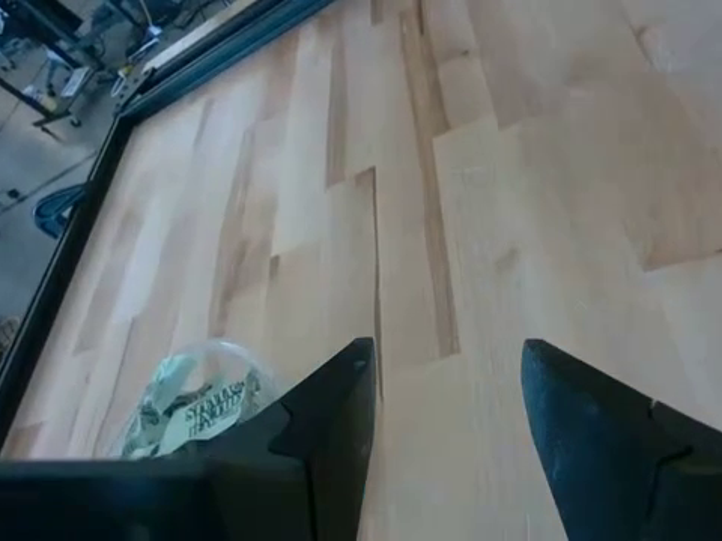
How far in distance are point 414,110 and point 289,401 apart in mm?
304

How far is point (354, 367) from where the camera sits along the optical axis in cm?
8.9

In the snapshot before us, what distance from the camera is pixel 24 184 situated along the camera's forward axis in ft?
12.09

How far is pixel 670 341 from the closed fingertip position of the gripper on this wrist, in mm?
122

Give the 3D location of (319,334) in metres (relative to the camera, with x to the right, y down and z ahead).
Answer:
(-0.023, 0.037, 0.286)

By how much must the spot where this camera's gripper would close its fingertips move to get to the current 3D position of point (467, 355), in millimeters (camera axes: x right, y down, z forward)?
(30, 20, 117)

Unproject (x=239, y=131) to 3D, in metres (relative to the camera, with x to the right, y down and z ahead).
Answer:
(-0.114, -0.132, 0.477)

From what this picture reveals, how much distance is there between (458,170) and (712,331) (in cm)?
16.3

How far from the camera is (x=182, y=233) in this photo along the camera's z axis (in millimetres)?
436

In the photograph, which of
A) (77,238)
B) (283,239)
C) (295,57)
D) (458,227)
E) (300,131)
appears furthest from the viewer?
(77,238)

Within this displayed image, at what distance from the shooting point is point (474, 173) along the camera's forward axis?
280mm

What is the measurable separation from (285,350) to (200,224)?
18.1 centimetres

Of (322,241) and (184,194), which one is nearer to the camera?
(322,241)

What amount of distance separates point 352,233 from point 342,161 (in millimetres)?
73

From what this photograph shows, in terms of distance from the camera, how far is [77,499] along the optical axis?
37mm

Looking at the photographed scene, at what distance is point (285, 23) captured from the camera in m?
0.54

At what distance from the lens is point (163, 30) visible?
11.256ft

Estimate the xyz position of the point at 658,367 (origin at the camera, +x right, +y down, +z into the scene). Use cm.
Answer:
(11.4, 3.7, 17.6)

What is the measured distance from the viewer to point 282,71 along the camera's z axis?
495mm

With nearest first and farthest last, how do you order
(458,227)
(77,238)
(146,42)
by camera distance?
1. (458,227)
2. (77,238)
3. (146,42)

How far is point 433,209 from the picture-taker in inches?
11.21

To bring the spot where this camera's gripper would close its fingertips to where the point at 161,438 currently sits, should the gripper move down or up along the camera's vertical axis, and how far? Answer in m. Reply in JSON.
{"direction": "down", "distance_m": 0.058}

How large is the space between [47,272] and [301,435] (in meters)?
0.54

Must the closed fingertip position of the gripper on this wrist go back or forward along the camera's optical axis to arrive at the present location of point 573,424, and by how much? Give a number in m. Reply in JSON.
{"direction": "back", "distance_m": 0.032}

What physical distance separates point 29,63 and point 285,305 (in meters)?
4.39

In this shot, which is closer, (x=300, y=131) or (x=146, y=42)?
(x=300, y=131)

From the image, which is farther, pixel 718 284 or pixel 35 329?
pixel 35 329
